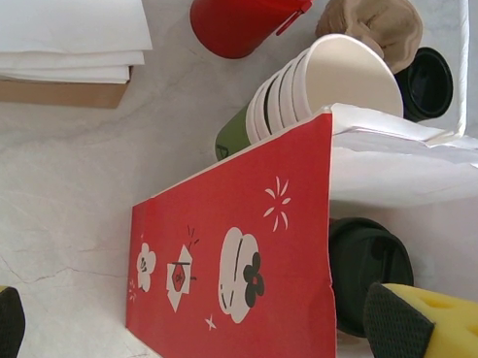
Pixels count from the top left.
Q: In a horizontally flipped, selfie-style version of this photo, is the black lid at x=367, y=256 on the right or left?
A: left
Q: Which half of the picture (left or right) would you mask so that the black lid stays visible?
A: left
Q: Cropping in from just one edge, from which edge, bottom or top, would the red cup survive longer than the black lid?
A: bottom
